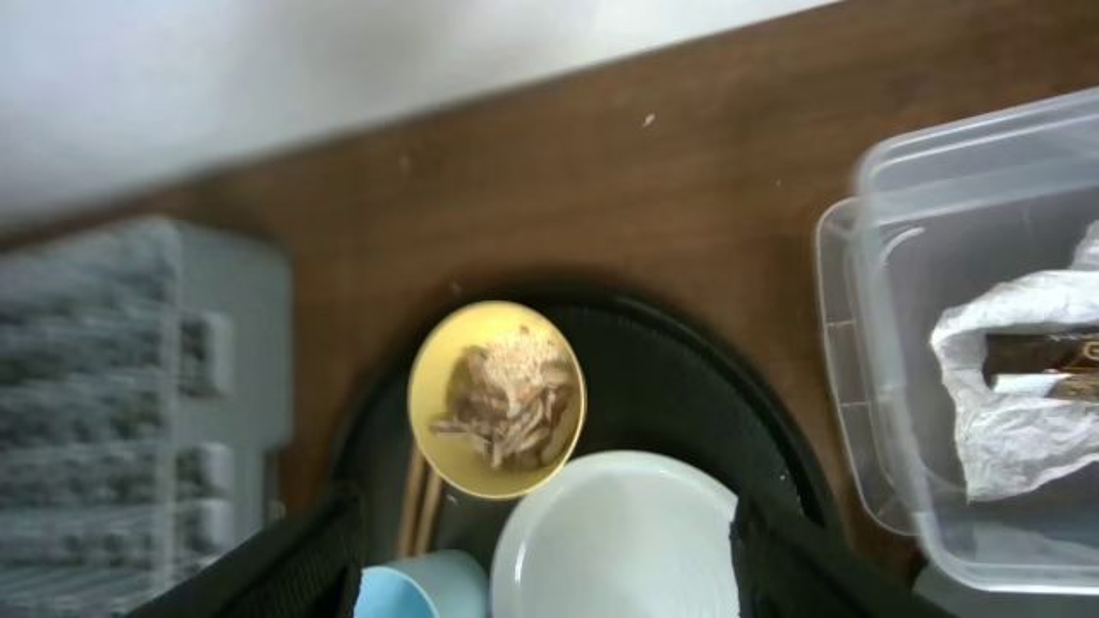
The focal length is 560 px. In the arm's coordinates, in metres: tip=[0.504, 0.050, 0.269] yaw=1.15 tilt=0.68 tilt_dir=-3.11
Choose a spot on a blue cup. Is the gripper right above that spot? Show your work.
Blue cup: at (425, 586)
Where the gripper would land: (692, 435)
Error right in the image: about -0.141 m
Error up in the image: about -0.083 m
Image right, in the arm's axes = (cos(yaw), sin(yaw)) = (cos(1.15), sin(1.15)) = (0.408, 0.913)
Image up, in the arm's axes = (-sin(yaw), cos(yaw)) = (-0.913, 0.408)
Move = error right * image right + error up * image up = -0.141 * (0.408, 0.913) + (-0.083) * (-0.913, 0.408) = (0.018, -0.163) m
New position = tip + move = (0.504, 0.050) + (0.018, -0.163) = (0.522, -0.113) m
Length of the move = sqrt(0.018^2 + (-0.163)^2) = 0.164 m
Lined up (within 0.02 m)? 0.164 >= 0.02, so no
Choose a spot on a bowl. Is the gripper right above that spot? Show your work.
Bowl: at (493, 318)
Where the gripper would land: (692, 435)
Error right in the image: about -0.122 m
Error up in the image: about 0.075 m
Image right, in the arm's axes = (cos(yaw), sin(yaw)) = (cos(1.15), sin(1.15)) = (0.408, 0.913)
Image up, in the arm's axes = (-sin(yaw), cos(yaw)) = (-0.913, 0.408)
Move = error right * image right + error up * image up = -0.122 * (0.408, 0.913) + 0.075 * (-0.913, 0.408) = (-0.118, -0.081) m
New position = tip + move = (0.504, 0.050) + (-0.118, -0.081) = (0.386, -0.031) m
Length of the move = sqrt((-0.118)^2 + (-0.081)^2) = 0.143 m
Lined up (within 0.02 m)? 0.143 >= 0.02, so no
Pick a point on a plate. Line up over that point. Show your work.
Plate: at (612, 550)
Where the gripper would land: (692, 435)
Error right in the image: about -0.052 m
Error up in the image: about -0.073 m
Image right, in the arm's axes = (cos(yaw), sin(yaw)) = (cos(1.15), sin(1.15)) = (0.408, 0.913)
Image up, in the arm's axes = (-sin(yaw), cos(yaw)) = (-0.913, 0.408)
Move = error right * image right + error up * image up = -0.052 * (0.408, 0.913) + (-0.073) * (-0.913, 0.408) = (0.045, -0.077) m
New position = tip + move = (0.504, 0.050) + (0.045, -0.077) = (0.549, -0.027) m
Length of the move = sqrt(0.045^2 + (-0.077)^2) = 0.089 m
Lined up already (within 0.02 m)? 0.089 >= 0.02, so no
